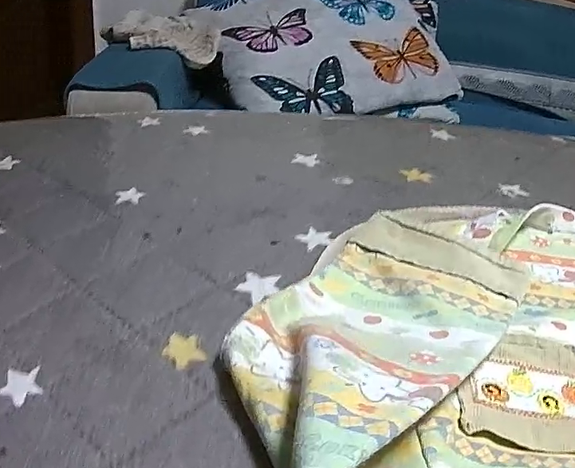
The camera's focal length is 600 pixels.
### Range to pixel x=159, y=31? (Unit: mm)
around 1405 mm

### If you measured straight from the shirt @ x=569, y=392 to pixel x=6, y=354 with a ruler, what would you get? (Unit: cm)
around 26.4 cm

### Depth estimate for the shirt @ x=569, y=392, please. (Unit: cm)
around 23.6 cm

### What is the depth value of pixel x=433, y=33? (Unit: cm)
around 169.1 cm

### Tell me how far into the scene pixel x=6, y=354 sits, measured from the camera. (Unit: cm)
around 26.1 cm

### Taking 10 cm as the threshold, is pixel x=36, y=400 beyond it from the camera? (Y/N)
Y

